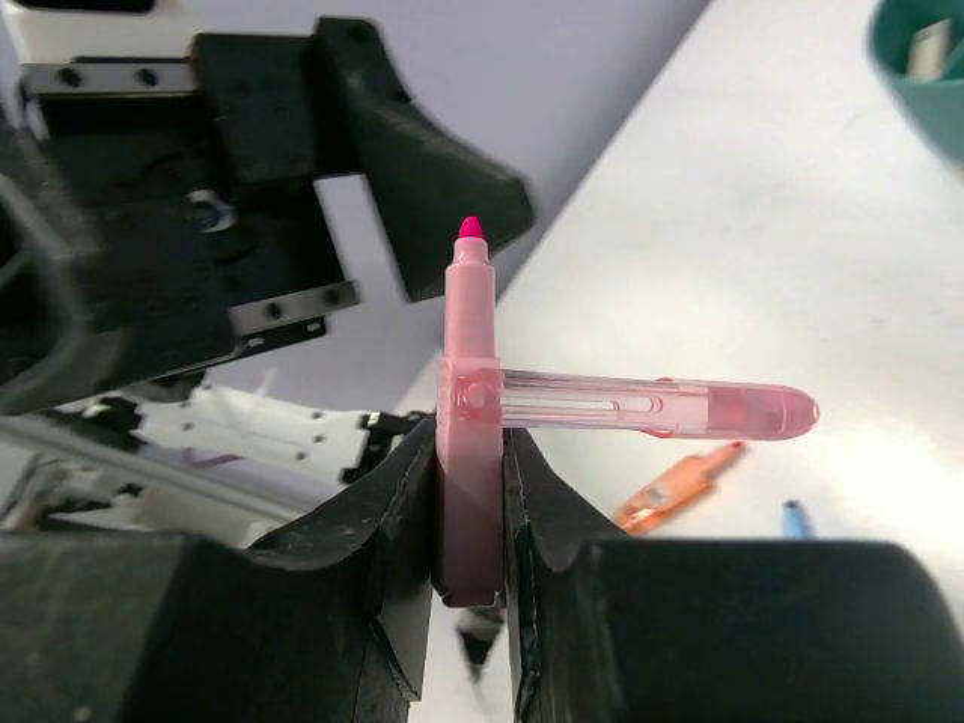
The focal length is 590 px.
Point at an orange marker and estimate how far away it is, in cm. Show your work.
Pixel: (687, 481)
Edges: (670, 469), (693, 502)
Apparent size = √((693 − 670)² + (502 − 469)²) = 40 px
Real size ≈ 2.7 cm
Distance = focal length × real size ÷ apparent size = 590 × 2.7 ÷ 40 = 39.8 cm
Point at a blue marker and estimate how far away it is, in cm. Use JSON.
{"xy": [791, 520], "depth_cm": 33.9}
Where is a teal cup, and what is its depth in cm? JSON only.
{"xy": [931, 104], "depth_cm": 31.0}
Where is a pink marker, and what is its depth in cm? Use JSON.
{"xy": [484, 398], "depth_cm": 11.6}
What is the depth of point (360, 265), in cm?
72.0
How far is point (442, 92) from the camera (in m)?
0.68
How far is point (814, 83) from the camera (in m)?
0.49
